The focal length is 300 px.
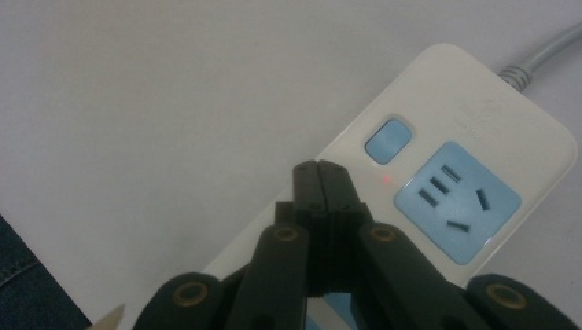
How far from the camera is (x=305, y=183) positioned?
0.09 meters

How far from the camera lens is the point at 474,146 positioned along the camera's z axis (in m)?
0.11

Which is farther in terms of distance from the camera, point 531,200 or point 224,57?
point 224,57

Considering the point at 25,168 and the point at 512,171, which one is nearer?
the point at 512,171

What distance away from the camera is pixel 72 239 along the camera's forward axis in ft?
0.48

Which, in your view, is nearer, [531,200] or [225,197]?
[531,200]

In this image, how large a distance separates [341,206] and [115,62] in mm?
154

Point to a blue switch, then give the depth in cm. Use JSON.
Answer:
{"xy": [389, 140], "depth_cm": 11.6}

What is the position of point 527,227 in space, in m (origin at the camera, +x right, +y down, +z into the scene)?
(0.108, 0.028, 0.134)

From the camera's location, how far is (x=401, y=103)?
0.389 feet

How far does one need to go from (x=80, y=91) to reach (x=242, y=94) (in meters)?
0.09

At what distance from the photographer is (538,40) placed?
15.0 centimetres

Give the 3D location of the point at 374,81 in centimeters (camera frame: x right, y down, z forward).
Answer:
(4.3, -4.2, 15.2)

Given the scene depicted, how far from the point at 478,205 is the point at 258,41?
129 millimetres

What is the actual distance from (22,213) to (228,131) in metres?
0.11

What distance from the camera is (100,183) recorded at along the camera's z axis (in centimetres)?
15.1

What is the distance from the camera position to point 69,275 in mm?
144

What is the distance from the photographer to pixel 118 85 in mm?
161

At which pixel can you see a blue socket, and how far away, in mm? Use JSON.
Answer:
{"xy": [456, 200], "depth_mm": 109}

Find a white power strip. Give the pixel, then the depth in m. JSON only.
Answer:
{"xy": [494, 124], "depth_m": 0.114}
